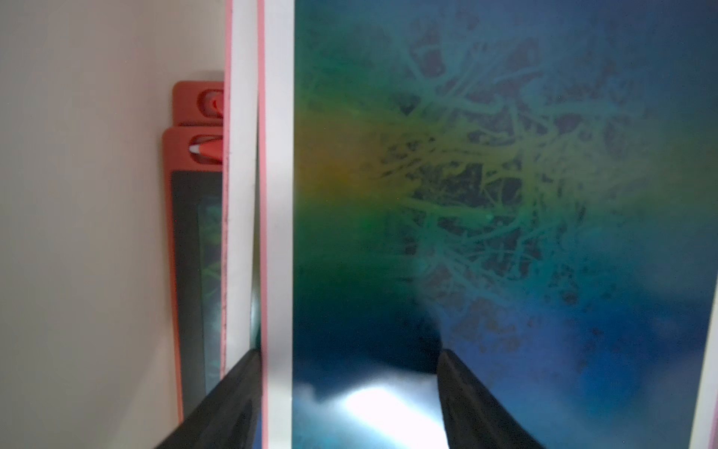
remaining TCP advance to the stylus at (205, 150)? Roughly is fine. Approximately 0.04 m.
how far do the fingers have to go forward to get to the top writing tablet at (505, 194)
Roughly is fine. Looks like 0.02 m.
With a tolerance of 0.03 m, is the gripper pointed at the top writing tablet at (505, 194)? No.
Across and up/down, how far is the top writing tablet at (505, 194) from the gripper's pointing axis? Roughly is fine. You'd move 0.05 m to the right and 0.06 m up.
